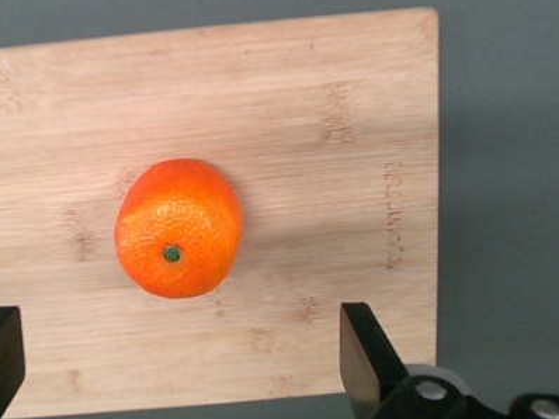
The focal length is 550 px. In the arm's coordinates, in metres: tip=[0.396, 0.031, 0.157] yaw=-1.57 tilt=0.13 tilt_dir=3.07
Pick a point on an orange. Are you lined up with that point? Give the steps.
Orange: at (177, 232)
Where the gripper would land: (198, 213)
Error right in the picture ≈ -0.010 m
Error up in the picture ≈ -0.009 m
Picture right, in the arm's axes = (cos(yaw), sin(yaw)) = (cos(-1.57), sin(-1.57)) = (0.001, -1.000)
Picture up, in the arm's axes = (-sin(yaw), cos(yaw)) = (1.000, 0.001)
Move = error right × picture right + error up × picture up = -0.010 × (0.001, -1.000) + (-0.009) × (1.000, 0.001) = (-0.009, 0.010) m
New position = tip + move = (0.396, 0.031) + (-0.009, 0.010) = (0.387, 0.041) m
Length of the move = √((-0.009)² + 0.010²) = 0.013 m
Lined up (within 0.02 m)? 0.013 < 0.02, so yes
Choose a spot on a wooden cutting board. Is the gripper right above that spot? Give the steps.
Wooden cutting board: at (3, 155)
Where the gripper would land: (198, 213)
Error right in the picture ≈ -0.115 m
Error up in the picture ≈ 0.018 m
Picture right, in the arm's axes = (cos(yaw), sin(yaw)) = (cos(-1.57), sin(-1.57)) = (0.001, -1.000)
Picture up, in the arm's axes = (-sin(yaw), cos(yaw)) = (1.000, 0.001)
Move = error right × picture right + error up × picture up = -0.115 × (0.001, -1.000) + 0.018 × (1.000, 0.001) = (0.018, 0.115) m
New position = tip + move = (0.396, 0.031) + (0.018, 0.115) = (0.414, 0.146) m
Length of the move = √(0.018² + 0.115²) = 0.116 m
Lined up (within 0.02 m)? 0.116 ≥ 0.02, so no
